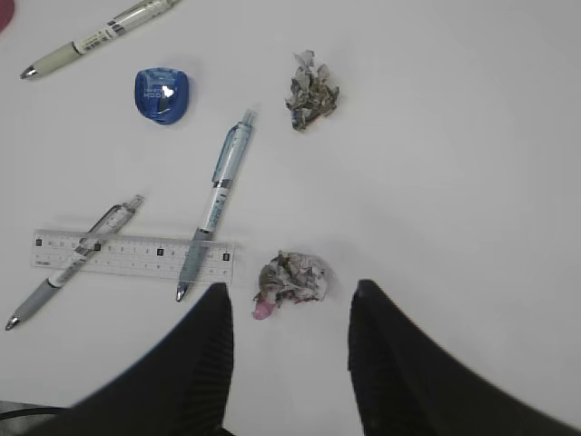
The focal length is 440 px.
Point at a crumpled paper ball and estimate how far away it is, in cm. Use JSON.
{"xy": [292, 274], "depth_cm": 30.3}
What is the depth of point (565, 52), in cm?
29.4
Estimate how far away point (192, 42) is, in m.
0.345
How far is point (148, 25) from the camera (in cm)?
35.2
